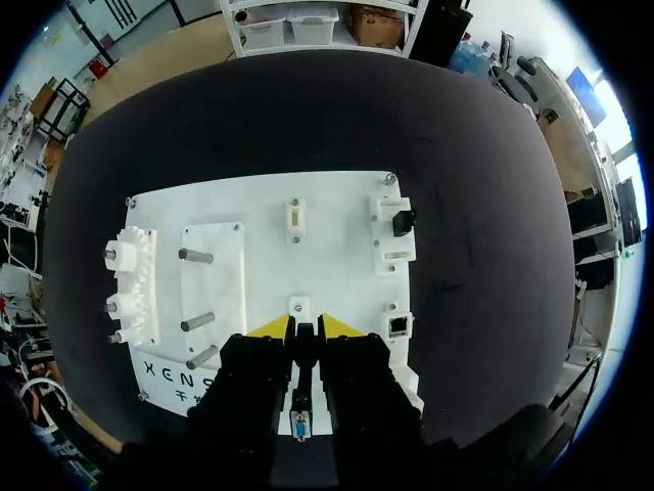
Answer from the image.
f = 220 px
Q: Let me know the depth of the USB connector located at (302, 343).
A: 3.7 inches.
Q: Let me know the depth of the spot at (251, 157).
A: 7.7 inches.
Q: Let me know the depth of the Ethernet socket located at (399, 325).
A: 5.9 inches.
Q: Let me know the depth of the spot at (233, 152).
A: 7.8 inches.
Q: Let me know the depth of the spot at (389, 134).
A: 7.9 inches.
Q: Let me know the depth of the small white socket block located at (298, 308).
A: 6.6 inches.
